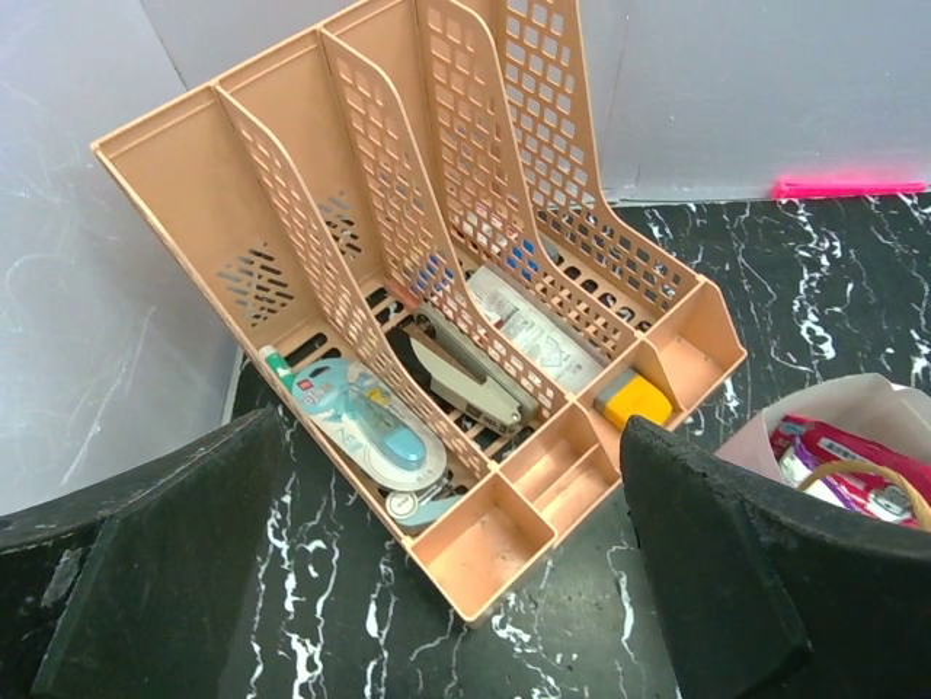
Query: Does the paper bag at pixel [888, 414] lie left or right of the jaws?
Result: right
Query: would 4 cm of forward travel leave the gripper short of the paper bag
Result: yes
